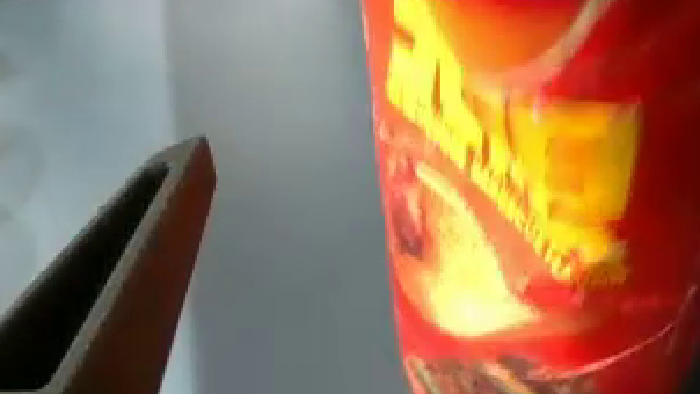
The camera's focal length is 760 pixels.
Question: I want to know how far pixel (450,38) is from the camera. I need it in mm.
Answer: I'd say 91 mm.

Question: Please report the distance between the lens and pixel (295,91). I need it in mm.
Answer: Close to 326 mm.

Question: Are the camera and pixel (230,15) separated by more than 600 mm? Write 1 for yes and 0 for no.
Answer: 0

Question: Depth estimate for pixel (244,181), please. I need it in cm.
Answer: Roughly 30 cm.

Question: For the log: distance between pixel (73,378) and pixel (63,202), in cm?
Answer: About 24 cm, straight-line.

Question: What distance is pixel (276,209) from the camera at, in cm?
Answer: The depth is 29 cm.

